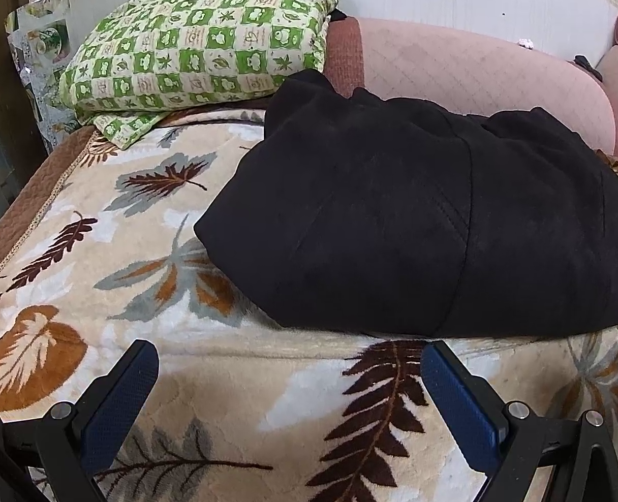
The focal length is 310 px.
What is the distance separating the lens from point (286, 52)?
0.36m

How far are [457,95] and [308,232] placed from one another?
1.493 ft

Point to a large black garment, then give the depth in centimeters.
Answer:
(435, 217), 16.2 centimeters

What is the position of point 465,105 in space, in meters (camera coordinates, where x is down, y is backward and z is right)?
(-0.250, -0.453, 0.276)

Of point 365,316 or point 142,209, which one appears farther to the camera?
point 142,209

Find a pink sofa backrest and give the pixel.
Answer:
(470,65)

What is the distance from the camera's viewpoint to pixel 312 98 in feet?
0.78

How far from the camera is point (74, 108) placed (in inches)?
16.79

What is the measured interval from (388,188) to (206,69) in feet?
1.23

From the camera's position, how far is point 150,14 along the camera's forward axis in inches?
14.78

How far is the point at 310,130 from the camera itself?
21.1 cm

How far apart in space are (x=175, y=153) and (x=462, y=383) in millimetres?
462

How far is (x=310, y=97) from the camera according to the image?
0.791 ft

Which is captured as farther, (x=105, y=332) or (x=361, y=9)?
(x=361, y=9)

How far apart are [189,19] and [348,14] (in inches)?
17.07

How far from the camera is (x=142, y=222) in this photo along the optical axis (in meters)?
0.32

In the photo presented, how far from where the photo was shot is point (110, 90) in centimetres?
40.9

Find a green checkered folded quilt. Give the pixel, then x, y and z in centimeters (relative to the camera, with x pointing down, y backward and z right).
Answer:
[202,50], at (-29.5, -36.9, -15.2)

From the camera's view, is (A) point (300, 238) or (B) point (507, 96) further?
(B) point (507, 96)

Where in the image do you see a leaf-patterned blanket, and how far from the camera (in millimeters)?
(202, 401), 171 millimeters

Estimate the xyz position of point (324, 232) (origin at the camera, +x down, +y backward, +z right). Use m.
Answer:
(-0.010, -0.174, 0.009)
